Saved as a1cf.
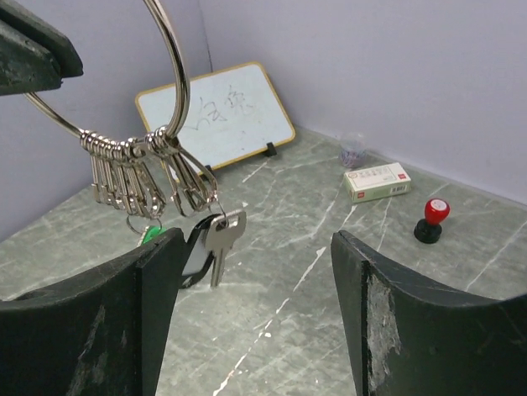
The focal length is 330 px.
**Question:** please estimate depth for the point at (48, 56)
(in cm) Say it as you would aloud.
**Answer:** twelve centimetres

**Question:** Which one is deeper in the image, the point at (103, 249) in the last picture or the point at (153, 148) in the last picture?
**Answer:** the point at (103, 249) in the last picture

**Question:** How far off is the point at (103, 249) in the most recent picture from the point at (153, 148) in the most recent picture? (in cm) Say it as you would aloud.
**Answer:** fifty-four centimetres

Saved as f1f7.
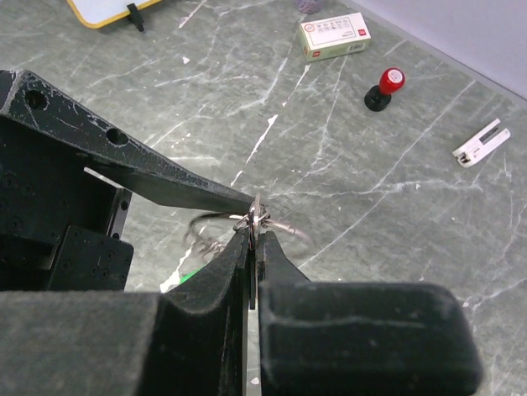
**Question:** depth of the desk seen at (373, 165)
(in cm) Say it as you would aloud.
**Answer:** fifty-four centimetres

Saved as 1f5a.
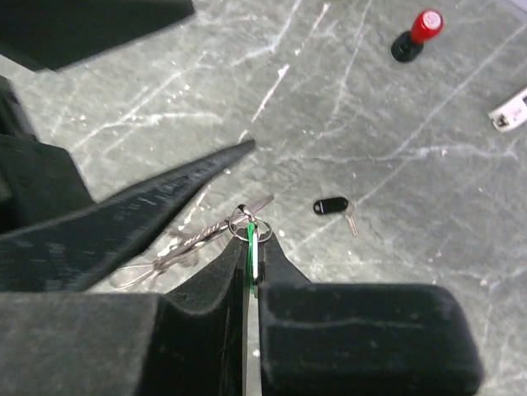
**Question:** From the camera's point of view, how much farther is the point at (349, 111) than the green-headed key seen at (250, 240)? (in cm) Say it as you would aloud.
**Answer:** thirty-five centimetres

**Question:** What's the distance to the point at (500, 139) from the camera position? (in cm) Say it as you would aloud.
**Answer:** forty-eight centimetres

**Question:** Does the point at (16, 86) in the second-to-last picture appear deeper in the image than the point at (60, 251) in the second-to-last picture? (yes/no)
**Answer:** no

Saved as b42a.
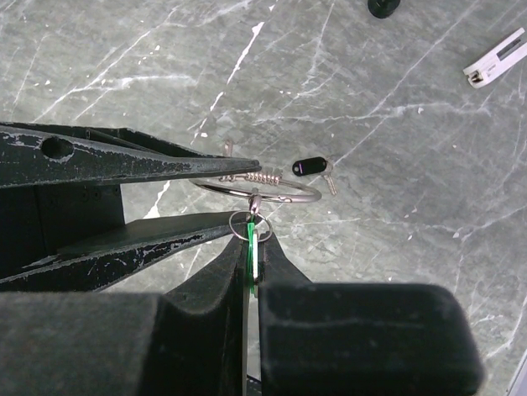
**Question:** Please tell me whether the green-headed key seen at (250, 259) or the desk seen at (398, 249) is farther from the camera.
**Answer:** the desk

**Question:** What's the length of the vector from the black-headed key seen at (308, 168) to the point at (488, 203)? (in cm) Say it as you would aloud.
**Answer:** twenty-nine centimetres

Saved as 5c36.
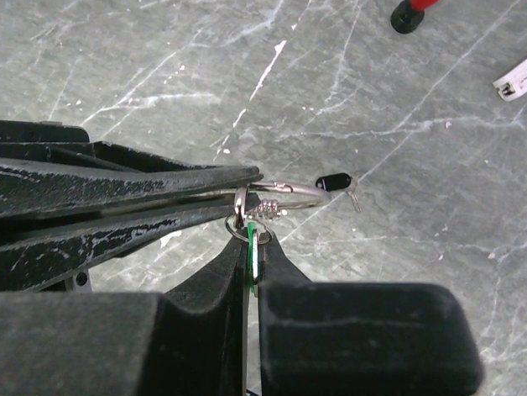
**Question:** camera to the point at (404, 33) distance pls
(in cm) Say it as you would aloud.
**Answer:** forty-six centimetres

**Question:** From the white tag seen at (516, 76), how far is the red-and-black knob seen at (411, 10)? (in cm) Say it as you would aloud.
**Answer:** seventeen centimetres

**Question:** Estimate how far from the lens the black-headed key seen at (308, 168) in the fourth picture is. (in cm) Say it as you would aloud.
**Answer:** forty-six centimetres

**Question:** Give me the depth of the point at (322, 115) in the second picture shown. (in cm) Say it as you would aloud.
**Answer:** fifty-five centimetres

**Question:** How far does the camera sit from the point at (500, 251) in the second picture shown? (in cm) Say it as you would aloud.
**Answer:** fifty-two centimetres

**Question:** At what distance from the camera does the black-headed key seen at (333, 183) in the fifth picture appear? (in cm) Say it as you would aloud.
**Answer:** forty-five centimetres

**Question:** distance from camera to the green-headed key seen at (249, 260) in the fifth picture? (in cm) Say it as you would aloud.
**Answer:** ten centimetres

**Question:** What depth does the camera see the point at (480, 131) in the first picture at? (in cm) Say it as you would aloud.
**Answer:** fifty-eight centimetres

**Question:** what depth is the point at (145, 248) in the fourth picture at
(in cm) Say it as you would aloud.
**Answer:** thirteen centimetres

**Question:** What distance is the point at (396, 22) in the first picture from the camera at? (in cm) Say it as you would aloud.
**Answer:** fifty-six centimetres

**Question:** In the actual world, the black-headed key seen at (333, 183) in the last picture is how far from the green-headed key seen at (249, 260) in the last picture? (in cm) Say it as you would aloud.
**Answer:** thirty-six centimetres

